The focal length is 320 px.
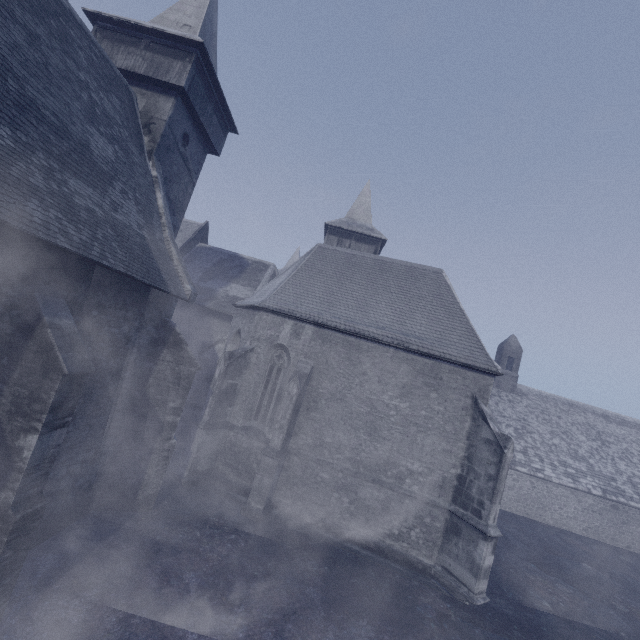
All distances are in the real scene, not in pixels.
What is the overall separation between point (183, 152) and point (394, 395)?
41.7 feet

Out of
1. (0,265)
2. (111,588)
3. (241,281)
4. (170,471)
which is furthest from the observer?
(241,281)

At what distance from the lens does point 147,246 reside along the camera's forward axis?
9.19 m

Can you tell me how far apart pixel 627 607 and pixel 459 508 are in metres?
9.94

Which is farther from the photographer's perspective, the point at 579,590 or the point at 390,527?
the point at 579,590

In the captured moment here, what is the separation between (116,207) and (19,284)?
3570 mm

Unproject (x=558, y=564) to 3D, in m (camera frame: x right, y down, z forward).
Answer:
(11.69, 11.99, 15.69)

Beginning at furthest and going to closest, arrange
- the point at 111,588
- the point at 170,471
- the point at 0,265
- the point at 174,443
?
the point at 170,471 → the point at 174,443 → the point at 111,588 → the point at 0,265

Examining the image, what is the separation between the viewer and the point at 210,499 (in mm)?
12141

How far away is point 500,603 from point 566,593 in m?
4.58

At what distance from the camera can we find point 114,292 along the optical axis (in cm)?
788

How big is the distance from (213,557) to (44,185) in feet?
32.9

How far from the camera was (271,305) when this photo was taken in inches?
561

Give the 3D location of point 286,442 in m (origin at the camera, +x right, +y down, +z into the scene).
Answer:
(-1.32, 4.83, 12.62)

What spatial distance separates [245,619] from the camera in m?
7.48

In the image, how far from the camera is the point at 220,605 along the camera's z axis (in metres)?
7.65

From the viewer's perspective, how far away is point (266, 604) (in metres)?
8.09

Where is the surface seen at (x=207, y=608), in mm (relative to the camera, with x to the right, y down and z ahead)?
(-2626, 6734, 7469)

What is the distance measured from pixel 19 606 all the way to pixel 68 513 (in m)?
2.46

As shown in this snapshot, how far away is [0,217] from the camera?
4.60 metres

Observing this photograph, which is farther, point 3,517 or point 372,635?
point 372,635

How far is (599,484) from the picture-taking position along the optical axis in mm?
22141

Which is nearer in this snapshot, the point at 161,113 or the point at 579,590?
the point at 161,113
